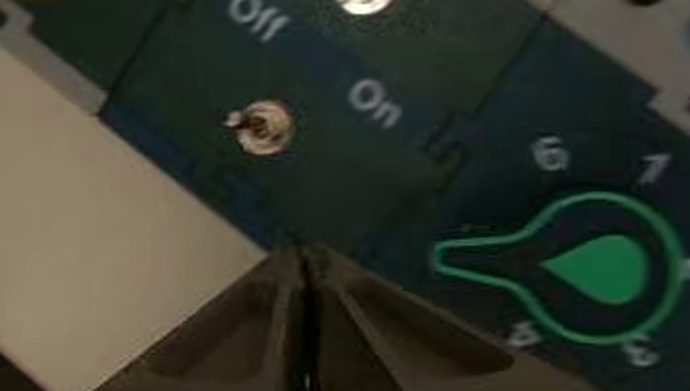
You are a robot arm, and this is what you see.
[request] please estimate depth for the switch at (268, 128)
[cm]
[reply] That's 26.8 cm.
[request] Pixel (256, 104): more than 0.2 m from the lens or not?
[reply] yes
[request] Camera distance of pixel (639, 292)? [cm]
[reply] That's 23.8 cm.
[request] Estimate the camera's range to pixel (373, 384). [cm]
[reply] I'd estimate 9.7 cm.
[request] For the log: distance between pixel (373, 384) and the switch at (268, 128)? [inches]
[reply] Looks like 7.0 in.
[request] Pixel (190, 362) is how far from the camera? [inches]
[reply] Estimated at 3.7 in.
